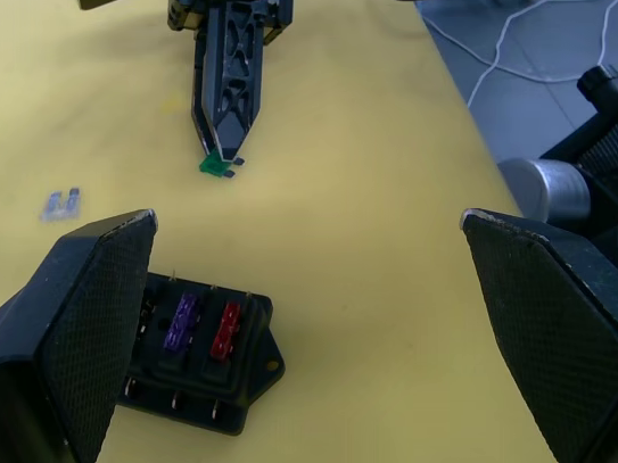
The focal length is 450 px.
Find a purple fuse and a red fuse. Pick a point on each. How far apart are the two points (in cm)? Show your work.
Purple fuse: pixel (181, 323), depth ≈ 14.9 cm
Red fuse: pixel (227, 328), depth ≈ 14.9 cm
Offset across the image ≈ 1.5 cm
Depth offset = 14.9 − 14.9 = 0.0 cm
Distance = √(offset across the image² + depth offset²) = √(1.5² + 0.0²) = 1.5 cm
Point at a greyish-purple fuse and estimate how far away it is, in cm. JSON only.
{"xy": [62, 204], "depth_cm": 21.9}
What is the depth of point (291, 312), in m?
0.18
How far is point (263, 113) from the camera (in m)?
0.25
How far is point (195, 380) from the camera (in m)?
0.14
